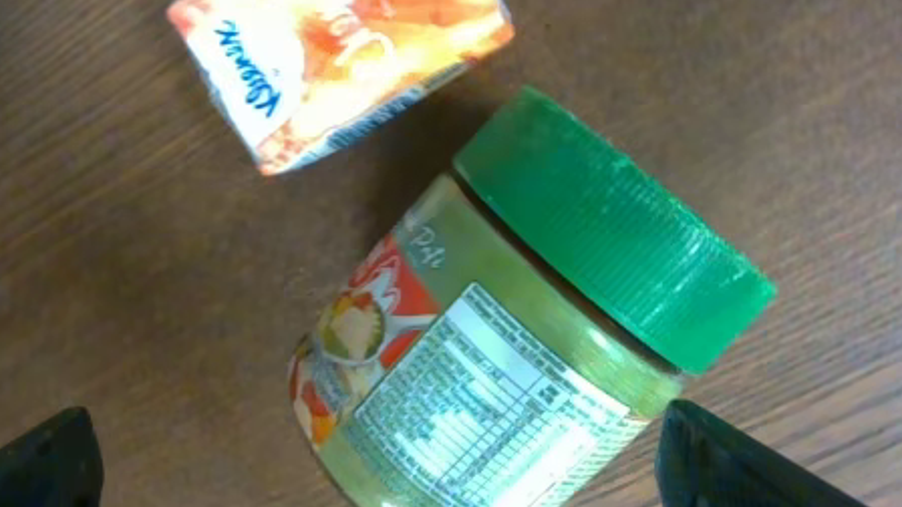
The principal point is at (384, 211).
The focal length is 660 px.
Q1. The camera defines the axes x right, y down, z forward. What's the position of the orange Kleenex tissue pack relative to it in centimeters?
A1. (-0.9, -4.8, 16.0)

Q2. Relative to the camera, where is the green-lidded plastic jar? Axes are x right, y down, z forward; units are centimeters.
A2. (2.4, 2.0, 11.3)

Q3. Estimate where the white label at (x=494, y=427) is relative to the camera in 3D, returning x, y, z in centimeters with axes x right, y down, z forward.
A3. (2.0, 3.9, 11.6)

